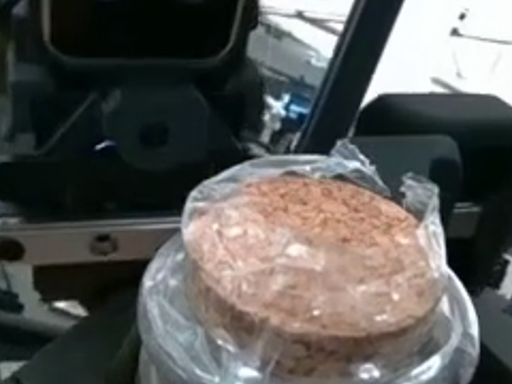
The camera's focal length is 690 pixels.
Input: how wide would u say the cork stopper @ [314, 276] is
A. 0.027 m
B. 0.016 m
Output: A.
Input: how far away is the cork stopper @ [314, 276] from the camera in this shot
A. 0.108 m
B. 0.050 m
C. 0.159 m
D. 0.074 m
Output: D.
